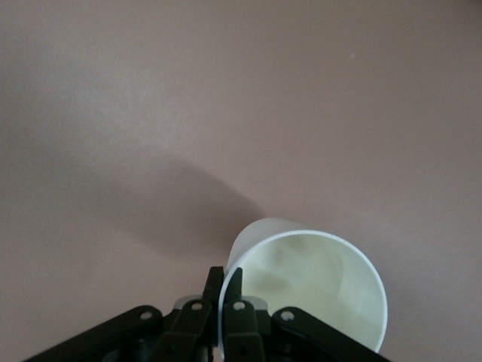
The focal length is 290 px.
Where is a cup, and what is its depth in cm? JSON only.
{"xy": [297, 265], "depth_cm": 20.0}
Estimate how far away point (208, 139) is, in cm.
24.5
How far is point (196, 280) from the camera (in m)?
0.247
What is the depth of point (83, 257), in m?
0.241
